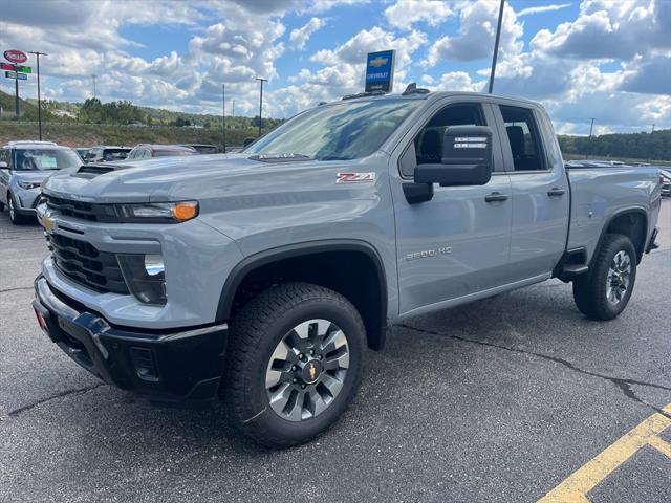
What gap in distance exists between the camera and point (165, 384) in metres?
2.45

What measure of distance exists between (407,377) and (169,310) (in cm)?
205

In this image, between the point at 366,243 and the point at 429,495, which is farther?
the point at 366,243

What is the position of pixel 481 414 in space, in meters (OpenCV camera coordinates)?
(0.92, 1.02, 3.31)

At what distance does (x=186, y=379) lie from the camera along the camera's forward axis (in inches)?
96.9

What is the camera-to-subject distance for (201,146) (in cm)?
1350

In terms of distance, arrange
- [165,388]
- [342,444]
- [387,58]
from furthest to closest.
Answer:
[387,58] → [342,444] → [165,388]

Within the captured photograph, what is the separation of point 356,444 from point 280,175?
5.06 feet

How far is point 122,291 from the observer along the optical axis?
251 centimetres

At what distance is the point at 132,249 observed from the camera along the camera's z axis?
2395 millimetres

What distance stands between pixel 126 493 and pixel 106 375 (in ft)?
1.83

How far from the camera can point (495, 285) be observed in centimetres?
404

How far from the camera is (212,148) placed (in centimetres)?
1353

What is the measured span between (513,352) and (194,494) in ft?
9.42

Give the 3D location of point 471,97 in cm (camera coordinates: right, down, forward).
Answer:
(99, -111, 384)

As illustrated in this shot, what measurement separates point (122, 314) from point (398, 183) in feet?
5.57

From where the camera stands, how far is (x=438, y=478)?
2.65 meters

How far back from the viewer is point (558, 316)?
17.8 feet

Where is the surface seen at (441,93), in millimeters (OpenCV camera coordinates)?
(731, -1084, 3639)

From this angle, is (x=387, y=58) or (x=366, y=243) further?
(x=387, y=58)

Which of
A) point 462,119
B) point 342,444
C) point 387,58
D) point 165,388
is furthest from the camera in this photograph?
point 387,58

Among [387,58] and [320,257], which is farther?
[387,58]

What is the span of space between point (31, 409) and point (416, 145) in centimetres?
294
